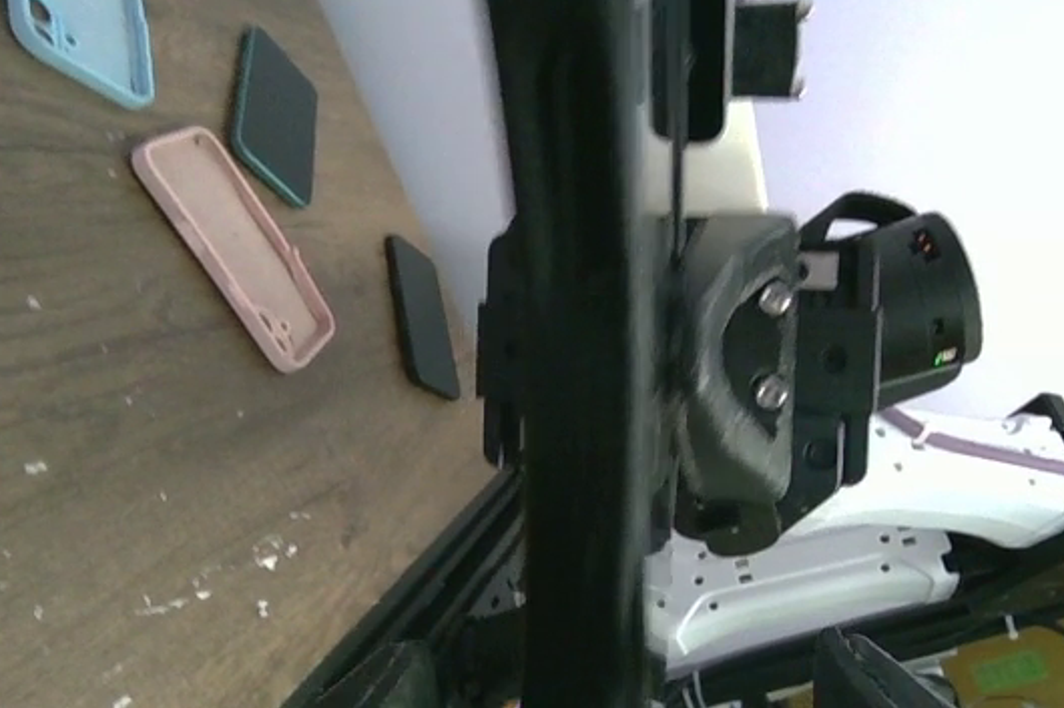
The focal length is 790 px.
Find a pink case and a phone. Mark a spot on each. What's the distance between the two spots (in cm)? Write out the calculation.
Pink case: at (185, 169), depth ≈ 47.1 cm
Phone: at (414, 275), depth ≈ 69.9 cm
Offset across the image ≈ 8.5 cm
Depth offset = 69.9 − 47.1 = 22.8 cm
Straight-line distance = √(offset across the image² + depth offset²) = √(8.5² + 22.8²) = 24.3 cm
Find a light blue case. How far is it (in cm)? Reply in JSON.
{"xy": [75, 1], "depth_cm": 43.2}
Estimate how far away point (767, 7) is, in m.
0.18
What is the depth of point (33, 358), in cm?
34.0
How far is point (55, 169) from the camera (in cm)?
38.6
